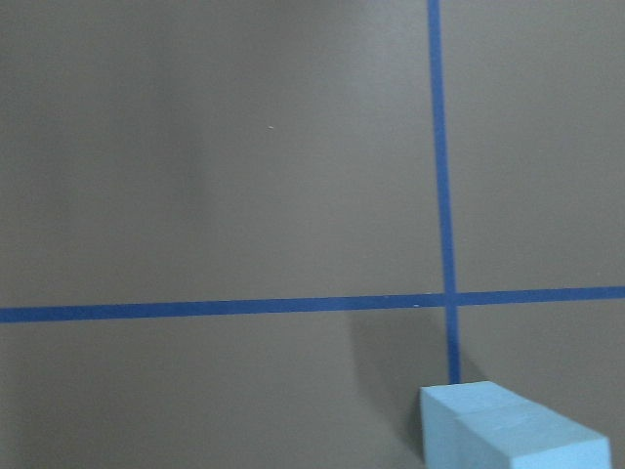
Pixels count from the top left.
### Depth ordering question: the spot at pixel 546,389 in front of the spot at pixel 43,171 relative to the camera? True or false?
false

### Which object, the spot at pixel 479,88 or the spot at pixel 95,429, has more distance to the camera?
The spot at pixel 479,88, by depth.

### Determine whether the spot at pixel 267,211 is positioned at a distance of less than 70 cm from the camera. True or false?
true

